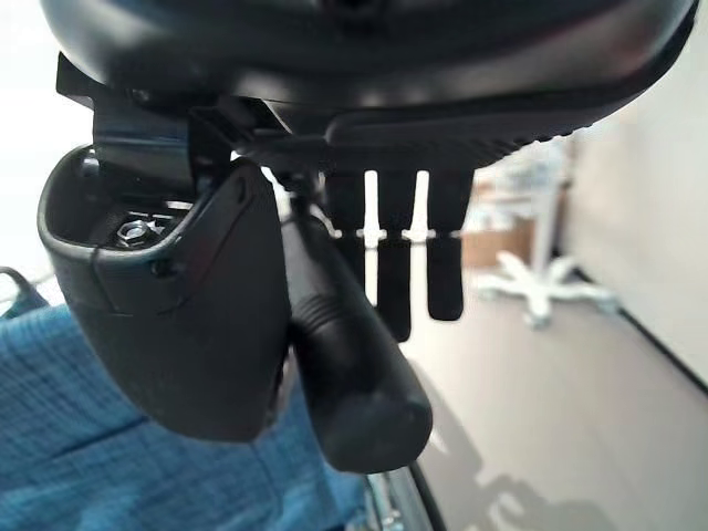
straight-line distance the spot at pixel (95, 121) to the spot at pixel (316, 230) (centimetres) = 7.1
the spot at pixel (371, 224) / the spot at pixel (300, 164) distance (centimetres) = 5.5
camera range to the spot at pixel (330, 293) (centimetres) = 9.4
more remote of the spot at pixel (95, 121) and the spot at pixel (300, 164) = spot at pixel (300, 164)
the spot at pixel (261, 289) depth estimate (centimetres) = 7.3
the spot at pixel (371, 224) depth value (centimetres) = 13.6
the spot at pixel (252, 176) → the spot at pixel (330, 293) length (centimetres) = 3.9
